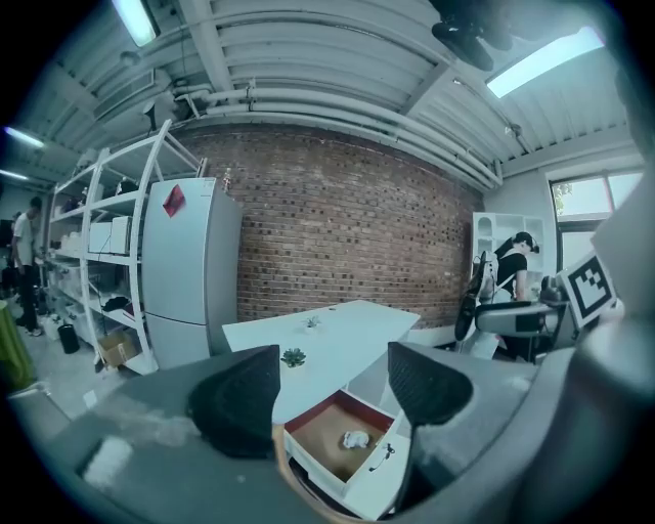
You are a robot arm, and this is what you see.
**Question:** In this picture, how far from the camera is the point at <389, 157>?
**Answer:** 1.47 meters.

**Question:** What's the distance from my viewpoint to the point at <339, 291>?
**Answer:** 1.45 meters.

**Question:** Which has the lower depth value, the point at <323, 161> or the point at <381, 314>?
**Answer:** The point at <381, 314>.

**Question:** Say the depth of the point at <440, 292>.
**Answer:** 1.69 meters.

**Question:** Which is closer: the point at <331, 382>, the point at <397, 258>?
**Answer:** The point at <331, 382>.

